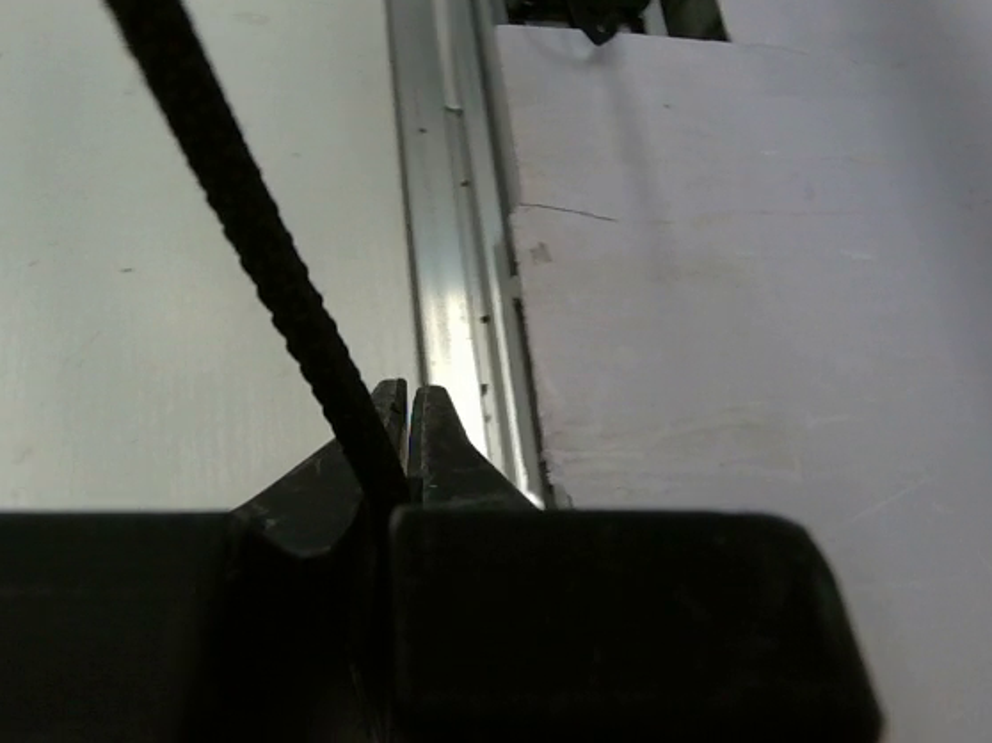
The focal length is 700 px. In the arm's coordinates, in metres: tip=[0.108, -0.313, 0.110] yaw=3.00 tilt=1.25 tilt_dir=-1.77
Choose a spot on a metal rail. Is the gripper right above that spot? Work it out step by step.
Metal rail: at (447, 210)
Going straight down, the gripper lands at: (375, 472)
Gap right in the image ≈ 0.025 m
Gap up in the image ≈ 0.107 m
Image right, in the arm's axes = (cos(yaw), sin(yaw)) = (cos(3.00), sin(3.00)) = (-0.990, 0.141)
Image up, in the arm's axes = (-sin(yaw), cos(yaw)) = (-0.141, -0.990)
Move = gap right * image right + gap up * image up = 0.025 * (-0.990, 0.141) + 0.107 * (-0.141, -0.990) = (-0.040, -0.102) m
Goal = tip + move = (0.108, -0.313) + (-0.040, -0.102) = (0.068, -0.415) m
Length of the move = sqrt((-0.040)^2 + (-0.102)^2) = 0.110 m
Lined up (within 0.02 m)? 0.110 >= 0.02, so no
